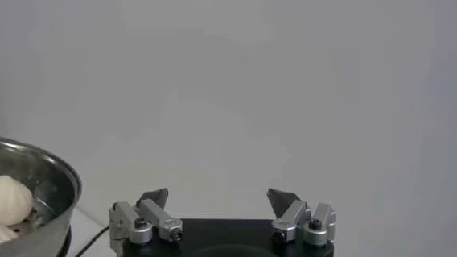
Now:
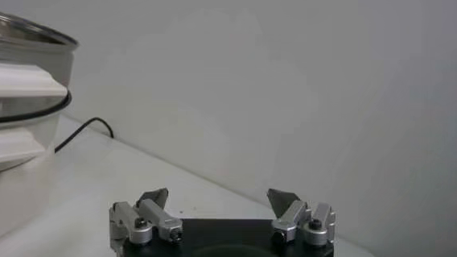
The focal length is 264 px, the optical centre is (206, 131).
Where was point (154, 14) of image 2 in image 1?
[177, 123]
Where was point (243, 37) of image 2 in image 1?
[268, 156]
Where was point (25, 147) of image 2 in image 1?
out of view
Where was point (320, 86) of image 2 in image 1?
[360, 223]
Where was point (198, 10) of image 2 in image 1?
[221, 124]
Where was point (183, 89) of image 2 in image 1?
[202, 203]
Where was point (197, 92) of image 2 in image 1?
[217, 208]
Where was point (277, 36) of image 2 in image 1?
[306, 160]
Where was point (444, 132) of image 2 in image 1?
out of view
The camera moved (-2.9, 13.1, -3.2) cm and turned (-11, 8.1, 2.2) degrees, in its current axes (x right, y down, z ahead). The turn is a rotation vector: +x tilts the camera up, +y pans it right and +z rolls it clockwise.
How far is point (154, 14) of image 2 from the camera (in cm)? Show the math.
Same point in image 1: (177, 123)
Lens distortion: small
With the camera's turn undone = (177, 123) rotated by (11, -8.1, -2.2) degrees = (136, 72)
Parallax in y = 72 - 14 = 58 px
Pixels from centre = 72 - 131 = -59 px
Depth = (focal length · move down - pixels from centre · move ahead) / parallax = (264 · 13.1 - (-59) · (-3.2)) / 58 = (3458.4 - 188.8) / 58 = 3269.6 / 58 = 56.4 cm
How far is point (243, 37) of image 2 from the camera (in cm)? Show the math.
Same point in image 1: (268, 156)
Lens distortion: small
With the camera's turn undone = (268, 156) rotated by (11, -8.1, -2.2) degrees = (230, 103)
Parallax in y = 103 - 37 = 66 px
Pixels from centre = 103 - 131 = -28 px
Depth = (focal length · move down - pixels from centre · move ahead) / parallax = (264 · 13.1 - (-28) · (-3.2)) / 66 = (3458.4 - 89.6) / 66 = 3368.8 / 66 = 51.0 cm
